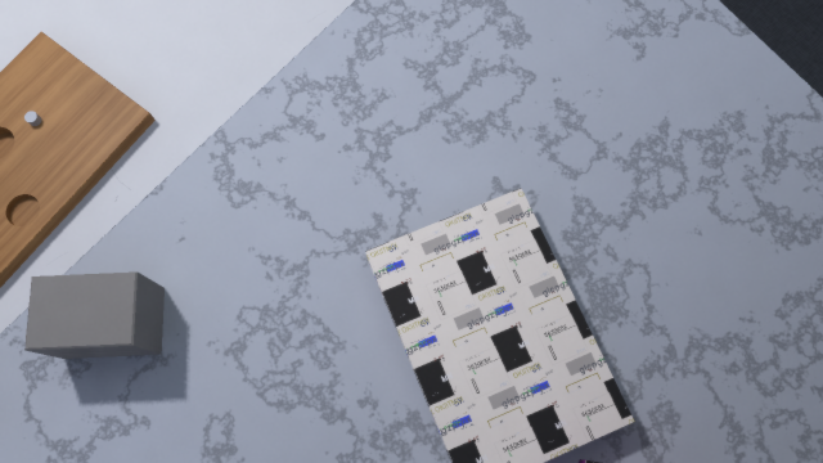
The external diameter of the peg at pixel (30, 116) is 9 mm.
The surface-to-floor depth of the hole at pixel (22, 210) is 6 mm.
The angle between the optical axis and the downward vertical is 16 deg.
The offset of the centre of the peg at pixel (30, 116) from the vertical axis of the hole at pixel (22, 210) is 71 mm.
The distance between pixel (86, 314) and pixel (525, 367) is 287 mm.
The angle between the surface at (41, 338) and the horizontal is 0 deg.
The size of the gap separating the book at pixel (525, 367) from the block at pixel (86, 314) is 147 mm.
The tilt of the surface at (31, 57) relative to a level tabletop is 0 deg.
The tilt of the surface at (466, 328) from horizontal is 0 deg.
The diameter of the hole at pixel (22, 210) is 25 mm.
